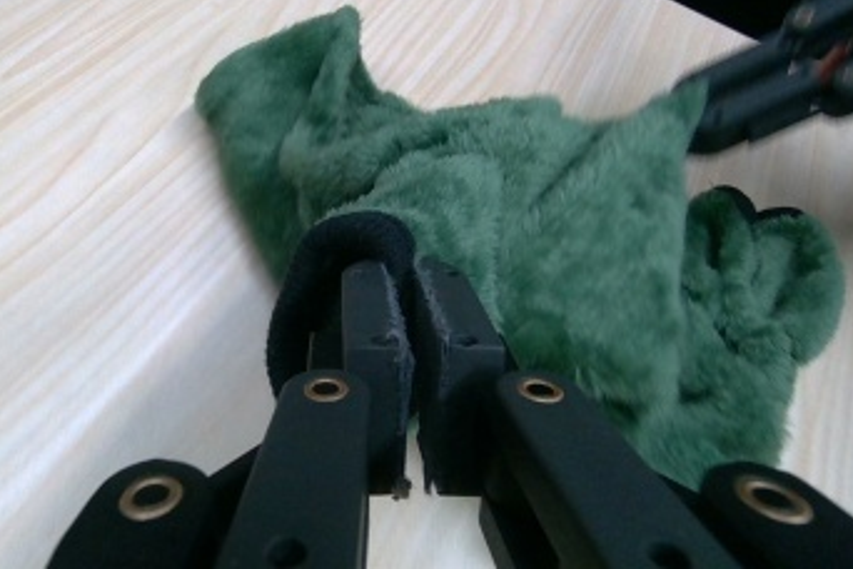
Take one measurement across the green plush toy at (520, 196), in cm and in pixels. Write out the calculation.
Physical size: about 25.8 cm
Opposite edges: (237, 52), (819, 349)
Size in pixels = sqrt((819 - 237)^2 + (349 - 52)^2) = 653 px
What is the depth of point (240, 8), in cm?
27.8
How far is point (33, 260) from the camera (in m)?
0.191
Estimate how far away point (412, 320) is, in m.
0.100
